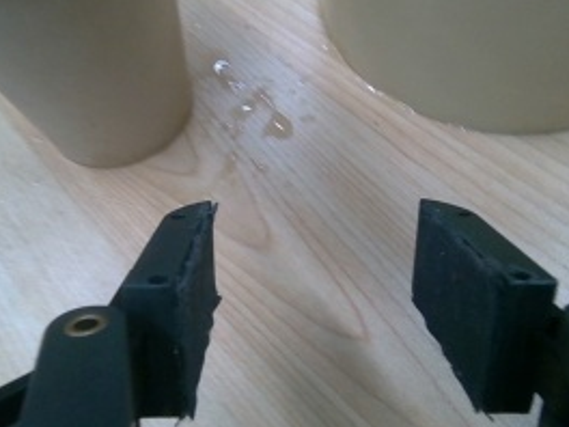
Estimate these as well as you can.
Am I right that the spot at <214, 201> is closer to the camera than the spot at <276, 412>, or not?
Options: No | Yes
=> No
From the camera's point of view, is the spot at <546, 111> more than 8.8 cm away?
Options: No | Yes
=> Yes
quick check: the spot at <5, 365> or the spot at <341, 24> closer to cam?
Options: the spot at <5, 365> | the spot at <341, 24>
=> the spot at <5, 365>
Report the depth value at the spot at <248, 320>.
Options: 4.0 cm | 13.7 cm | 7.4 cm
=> 13.7 cm
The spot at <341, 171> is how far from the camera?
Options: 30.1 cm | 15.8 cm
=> 15.8 cm
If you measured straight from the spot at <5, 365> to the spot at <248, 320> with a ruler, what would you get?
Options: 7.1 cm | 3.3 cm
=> 7.1 cm
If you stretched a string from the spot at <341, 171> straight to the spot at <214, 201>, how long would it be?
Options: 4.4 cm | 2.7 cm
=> 4.4 cm
